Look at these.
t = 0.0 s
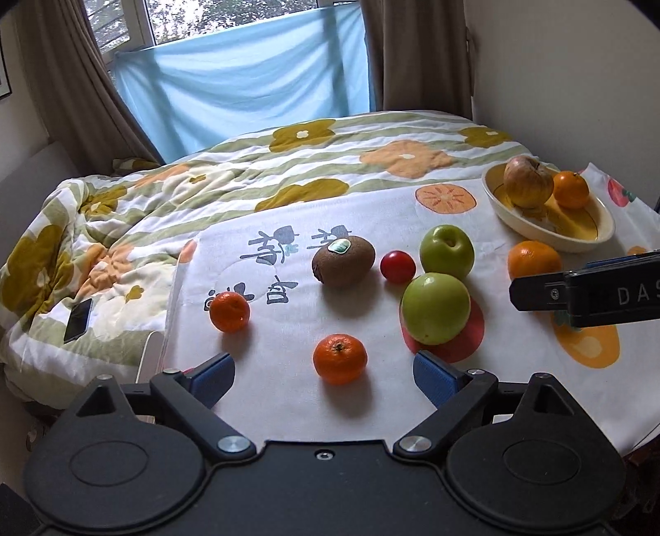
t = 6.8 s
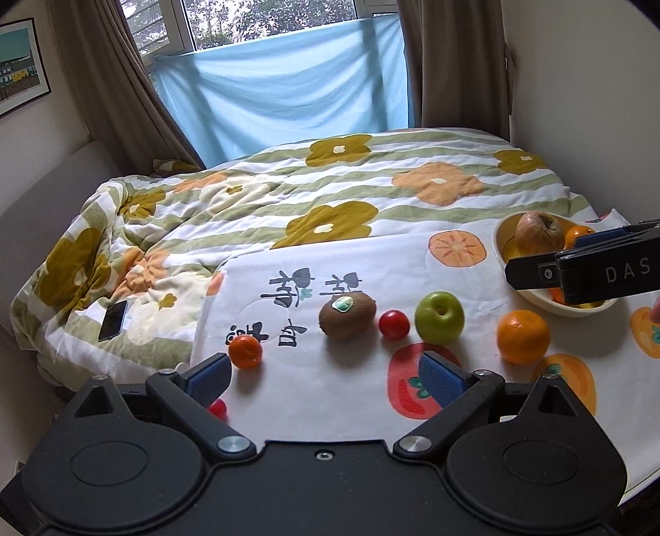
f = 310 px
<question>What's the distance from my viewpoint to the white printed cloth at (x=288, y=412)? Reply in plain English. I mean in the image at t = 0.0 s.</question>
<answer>211 millimeters, roughly.</answer>
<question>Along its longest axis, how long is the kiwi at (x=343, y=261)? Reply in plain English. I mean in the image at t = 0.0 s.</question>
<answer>Approximately 61 millimeters.</answer>
